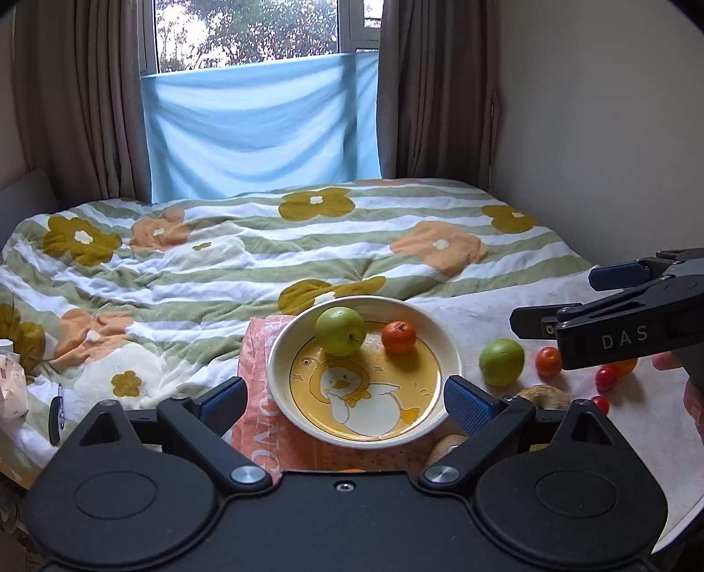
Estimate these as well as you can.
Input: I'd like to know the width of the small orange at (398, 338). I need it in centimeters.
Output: Close to 3.9 cm.
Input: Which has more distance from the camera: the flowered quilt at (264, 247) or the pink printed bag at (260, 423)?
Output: It's the flowered quilt.
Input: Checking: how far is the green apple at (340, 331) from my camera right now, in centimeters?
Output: Estimated at 34.2 cm.
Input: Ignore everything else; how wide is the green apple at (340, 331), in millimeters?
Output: 55 mm
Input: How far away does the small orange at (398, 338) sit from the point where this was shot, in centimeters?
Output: 35.3 cm from the camera.
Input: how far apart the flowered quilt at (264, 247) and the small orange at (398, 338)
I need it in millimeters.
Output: Roughly 677 mm in a straight line.
